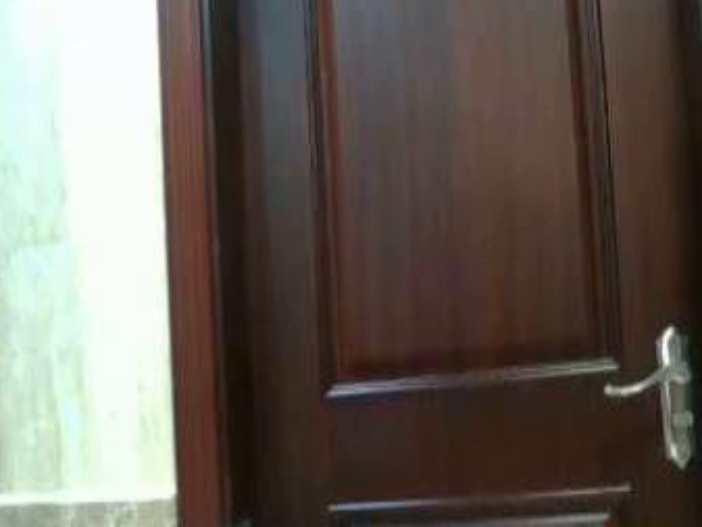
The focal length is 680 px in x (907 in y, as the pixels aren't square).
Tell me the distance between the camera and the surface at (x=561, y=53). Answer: around 1005 mm
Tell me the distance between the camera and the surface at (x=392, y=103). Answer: around 1055 mm
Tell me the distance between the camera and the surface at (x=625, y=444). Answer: around 936 mm
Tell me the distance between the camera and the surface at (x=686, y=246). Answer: around 940 mm
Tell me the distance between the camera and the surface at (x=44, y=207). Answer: around 1072 mm
